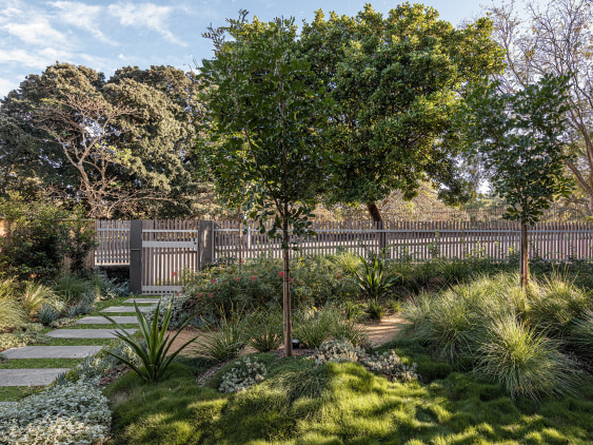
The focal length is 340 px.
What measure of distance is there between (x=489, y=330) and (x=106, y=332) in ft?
17.8

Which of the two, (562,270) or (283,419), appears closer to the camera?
(283,419)

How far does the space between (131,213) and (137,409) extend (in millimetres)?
15430

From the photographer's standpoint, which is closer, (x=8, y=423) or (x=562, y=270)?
(x=8, y=423)

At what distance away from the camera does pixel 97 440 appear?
8.19ft

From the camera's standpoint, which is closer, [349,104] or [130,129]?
[349,104]

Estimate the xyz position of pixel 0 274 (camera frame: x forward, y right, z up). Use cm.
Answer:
(644, -508, -90)

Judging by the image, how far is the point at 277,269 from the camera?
6235 mm

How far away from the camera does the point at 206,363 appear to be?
3.73 metres

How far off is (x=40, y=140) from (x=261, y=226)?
1670cm

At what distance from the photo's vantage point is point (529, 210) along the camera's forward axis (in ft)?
15.5

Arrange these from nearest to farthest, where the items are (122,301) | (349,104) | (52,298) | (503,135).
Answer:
(503,135) → (52,298) → (122,301) → (349,104)

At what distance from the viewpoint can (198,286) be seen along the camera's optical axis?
19.6 ft

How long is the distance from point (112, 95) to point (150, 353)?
15377 mm

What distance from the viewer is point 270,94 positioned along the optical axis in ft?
10.4

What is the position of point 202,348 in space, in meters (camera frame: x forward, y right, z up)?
(4.05, -1.05, -1.44)

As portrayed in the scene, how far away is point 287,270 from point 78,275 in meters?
6.85

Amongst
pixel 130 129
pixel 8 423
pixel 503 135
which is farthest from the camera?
pixel 130 129

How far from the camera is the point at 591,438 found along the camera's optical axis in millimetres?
2359

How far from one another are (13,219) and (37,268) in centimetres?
103

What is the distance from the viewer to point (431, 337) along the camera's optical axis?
389 cm

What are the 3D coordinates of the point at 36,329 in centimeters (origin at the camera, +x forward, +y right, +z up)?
(551, -385, -160)

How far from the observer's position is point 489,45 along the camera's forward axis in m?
9.23
